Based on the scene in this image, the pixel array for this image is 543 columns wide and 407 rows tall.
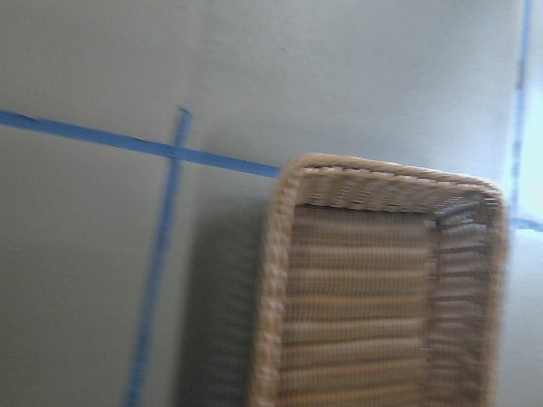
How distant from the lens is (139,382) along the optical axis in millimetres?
328

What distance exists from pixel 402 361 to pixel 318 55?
11.79 inches

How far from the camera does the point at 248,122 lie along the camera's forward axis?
0.38 meters

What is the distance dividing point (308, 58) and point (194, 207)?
17.3 cm

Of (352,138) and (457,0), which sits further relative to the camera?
(457,0)

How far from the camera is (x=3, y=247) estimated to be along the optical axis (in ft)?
1.00

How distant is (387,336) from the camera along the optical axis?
42.0 cm

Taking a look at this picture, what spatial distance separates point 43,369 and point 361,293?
26.0cm

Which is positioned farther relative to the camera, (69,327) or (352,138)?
(352,138)

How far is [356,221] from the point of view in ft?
1.35

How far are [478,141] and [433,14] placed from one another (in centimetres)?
14.5

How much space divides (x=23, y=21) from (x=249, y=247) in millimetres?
228

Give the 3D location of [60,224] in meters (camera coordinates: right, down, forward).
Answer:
(-0.147, 0.015, 0.320)

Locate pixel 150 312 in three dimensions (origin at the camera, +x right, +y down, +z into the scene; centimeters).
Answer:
(-8.9, 8.1, 33.5)

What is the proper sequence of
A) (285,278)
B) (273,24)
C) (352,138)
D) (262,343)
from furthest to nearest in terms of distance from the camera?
(352,138)
(273,24)
(285,278)
(262,343)

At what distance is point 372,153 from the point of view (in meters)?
0.43

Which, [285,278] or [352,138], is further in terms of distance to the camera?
[352,138]

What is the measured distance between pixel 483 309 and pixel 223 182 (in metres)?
0.27

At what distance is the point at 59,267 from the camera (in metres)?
0.32

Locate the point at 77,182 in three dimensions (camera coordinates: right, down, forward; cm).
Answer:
(-13.8, -1.5, 32.6)

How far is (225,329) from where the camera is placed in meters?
0.35

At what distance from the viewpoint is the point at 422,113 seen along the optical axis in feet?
1.51

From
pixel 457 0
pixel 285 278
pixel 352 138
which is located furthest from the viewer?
pixel 457 0
